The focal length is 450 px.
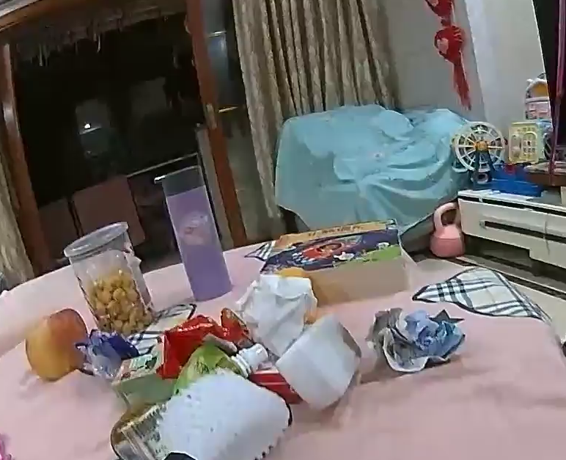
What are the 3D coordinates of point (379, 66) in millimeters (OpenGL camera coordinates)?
(600, 1148, -2939)

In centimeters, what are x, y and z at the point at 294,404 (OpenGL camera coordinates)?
(0.6, -13.5, -33.5)

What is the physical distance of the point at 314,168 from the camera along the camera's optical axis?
2.40 meters

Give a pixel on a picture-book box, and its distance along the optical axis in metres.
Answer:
[336,256], 0.552 metres

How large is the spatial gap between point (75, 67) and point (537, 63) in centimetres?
322.1

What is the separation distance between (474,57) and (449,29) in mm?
215

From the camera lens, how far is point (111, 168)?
11.938ft

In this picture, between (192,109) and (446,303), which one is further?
(192,109)

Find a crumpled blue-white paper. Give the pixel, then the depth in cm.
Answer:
(416, 340), 33.3 cm

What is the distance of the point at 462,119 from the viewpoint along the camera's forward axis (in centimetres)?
220.6

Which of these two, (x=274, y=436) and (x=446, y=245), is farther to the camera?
(x=446, y=245)

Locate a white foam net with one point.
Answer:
[226,428]

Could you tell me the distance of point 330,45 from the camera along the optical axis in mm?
2823

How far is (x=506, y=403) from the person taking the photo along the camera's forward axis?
0.26 metres

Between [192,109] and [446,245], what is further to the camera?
[192,109]

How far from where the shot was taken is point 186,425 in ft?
0.86

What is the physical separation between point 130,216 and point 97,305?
3517 mm

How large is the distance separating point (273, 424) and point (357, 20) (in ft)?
9.98

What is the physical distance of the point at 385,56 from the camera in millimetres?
2934

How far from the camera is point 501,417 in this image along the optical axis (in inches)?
9.81
